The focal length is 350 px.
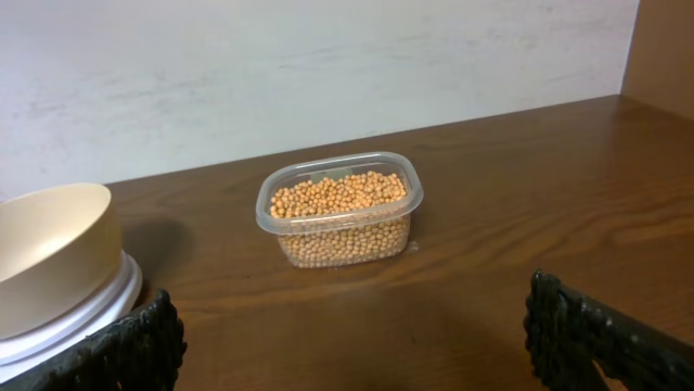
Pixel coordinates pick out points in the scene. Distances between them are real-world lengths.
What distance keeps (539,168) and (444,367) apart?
0.32 meters

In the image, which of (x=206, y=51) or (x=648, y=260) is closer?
(x=648, y=260)

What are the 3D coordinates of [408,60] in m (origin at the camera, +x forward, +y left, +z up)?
(0.568, -0.104, 0.215)

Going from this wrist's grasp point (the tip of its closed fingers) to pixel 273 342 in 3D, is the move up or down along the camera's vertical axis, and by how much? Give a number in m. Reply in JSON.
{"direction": "down", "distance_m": 0.088}

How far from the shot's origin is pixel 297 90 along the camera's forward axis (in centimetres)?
57.4

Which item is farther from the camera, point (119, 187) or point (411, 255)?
point (119, 187)

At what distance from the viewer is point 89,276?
29.8 centimetres

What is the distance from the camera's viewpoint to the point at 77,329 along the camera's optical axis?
29.8cm

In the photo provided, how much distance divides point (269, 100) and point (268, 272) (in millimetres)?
319

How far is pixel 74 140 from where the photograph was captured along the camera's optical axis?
57.6cm

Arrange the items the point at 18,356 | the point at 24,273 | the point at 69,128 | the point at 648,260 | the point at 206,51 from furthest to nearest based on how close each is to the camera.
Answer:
the point at 69,128 > the point at 206,51 > the point at 648,260 > the point at 18,356 > the point at 24,273

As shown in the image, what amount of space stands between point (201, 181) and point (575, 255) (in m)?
0.52

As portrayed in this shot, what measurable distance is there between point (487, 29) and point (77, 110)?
0.66 meters

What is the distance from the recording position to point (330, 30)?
53.4cm

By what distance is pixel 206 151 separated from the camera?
1.996 feet

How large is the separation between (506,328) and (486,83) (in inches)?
17.97

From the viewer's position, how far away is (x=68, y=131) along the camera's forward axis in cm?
56.8

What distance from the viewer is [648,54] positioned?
56.5 centimetres

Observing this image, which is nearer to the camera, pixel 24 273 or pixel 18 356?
pixel 24 273

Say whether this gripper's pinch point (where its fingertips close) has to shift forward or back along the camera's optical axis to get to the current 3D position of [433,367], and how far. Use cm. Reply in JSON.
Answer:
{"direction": "forward", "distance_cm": 15.8}

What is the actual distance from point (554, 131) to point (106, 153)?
731 mm

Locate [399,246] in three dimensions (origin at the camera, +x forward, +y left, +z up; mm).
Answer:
(347, -55, -52)

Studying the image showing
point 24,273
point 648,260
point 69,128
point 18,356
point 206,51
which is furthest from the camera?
point 69,128

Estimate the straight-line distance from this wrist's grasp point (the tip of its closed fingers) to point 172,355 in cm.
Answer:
4.6

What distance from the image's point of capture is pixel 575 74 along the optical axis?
1.996 ft

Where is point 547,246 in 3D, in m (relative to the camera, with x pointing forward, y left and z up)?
(0.338, -0.196, -0.050)

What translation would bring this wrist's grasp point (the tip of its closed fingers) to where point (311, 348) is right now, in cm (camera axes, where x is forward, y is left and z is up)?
(18.6, 2.5, -8.9)
